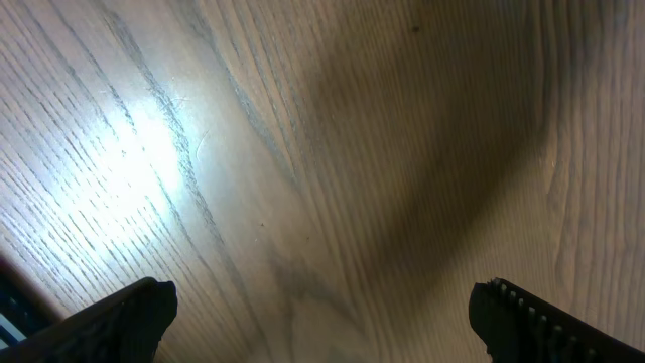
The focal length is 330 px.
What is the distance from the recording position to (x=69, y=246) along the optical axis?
222mm

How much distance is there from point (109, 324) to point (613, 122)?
13.11 inches

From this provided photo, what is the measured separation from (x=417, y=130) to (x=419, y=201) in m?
0.055

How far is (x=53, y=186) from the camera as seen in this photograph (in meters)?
0.207

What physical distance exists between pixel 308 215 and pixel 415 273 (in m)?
0.107

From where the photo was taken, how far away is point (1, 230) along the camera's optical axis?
21.2cm

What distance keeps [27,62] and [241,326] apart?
0.226 m

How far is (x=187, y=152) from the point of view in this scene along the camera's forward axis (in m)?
0.212

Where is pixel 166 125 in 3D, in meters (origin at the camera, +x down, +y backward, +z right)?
(-0.035, -0.204, -0.099)

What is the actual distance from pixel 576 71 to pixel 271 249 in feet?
0.839

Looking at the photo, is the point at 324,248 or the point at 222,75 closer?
the point at 222,75

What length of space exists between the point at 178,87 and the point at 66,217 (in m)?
0.118

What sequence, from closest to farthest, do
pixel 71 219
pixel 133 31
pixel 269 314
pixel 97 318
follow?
1. pixel 97 318
2. pixel 133 31
3. pixel 71 219
4. pixel 269 314

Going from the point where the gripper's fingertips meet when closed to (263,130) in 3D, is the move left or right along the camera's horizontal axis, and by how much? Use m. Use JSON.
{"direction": "left", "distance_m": 0.039}

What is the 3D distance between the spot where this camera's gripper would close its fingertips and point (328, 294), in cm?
18.2

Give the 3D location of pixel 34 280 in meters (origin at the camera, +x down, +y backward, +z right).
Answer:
(0.069, -0.228, -0.204)

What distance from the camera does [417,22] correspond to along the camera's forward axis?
8.04 inches

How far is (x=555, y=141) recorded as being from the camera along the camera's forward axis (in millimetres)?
249

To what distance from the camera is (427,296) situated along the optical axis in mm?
284

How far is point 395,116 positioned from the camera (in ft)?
0.732

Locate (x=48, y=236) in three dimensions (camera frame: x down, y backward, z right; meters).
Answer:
(0.037, -0.218, -0.186)

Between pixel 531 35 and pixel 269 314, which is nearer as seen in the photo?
pixel 531 35

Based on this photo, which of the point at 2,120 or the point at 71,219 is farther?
the point at 71,219

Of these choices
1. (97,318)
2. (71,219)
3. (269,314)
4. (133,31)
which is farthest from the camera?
(269,314)

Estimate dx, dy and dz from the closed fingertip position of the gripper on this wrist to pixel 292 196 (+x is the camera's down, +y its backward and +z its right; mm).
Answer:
(-24, -138, -22)

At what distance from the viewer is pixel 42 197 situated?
208 millimetres

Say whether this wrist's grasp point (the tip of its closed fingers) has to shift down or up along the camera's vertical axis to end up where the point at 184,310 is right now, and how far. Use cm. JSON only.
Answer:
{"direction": "down", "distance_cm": 6.6}
